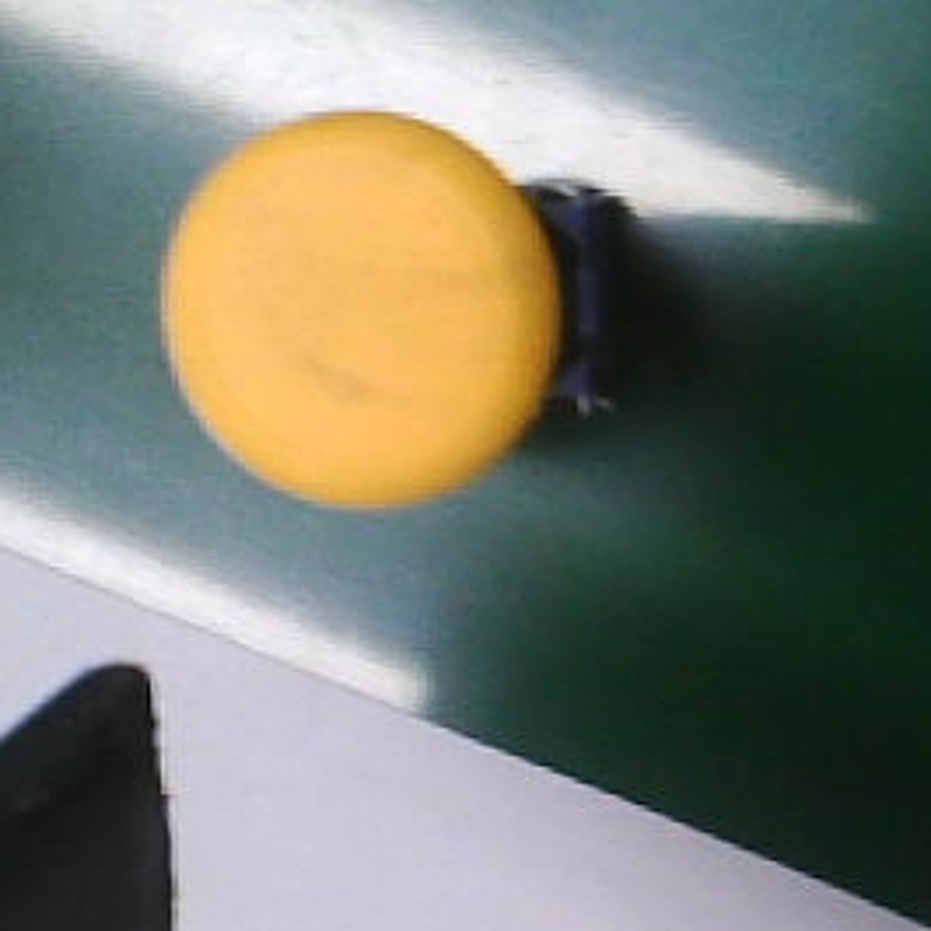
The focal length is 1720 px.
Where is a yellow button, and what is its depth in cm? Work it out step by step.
Location: (362, 285)
Opposite edges: (166, 309), (558, 309)
Apparent span = 558 − 166 = 392 px
True span ≈ 3.5 cm
Depth = focal length × true span ÷ apparent span = 1720 × 3.5 ÷ 392 = 15.4 cm
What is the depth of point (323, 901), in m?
0.31
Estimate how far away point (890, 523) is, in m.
0.24
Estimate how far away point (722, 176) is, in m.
0.24
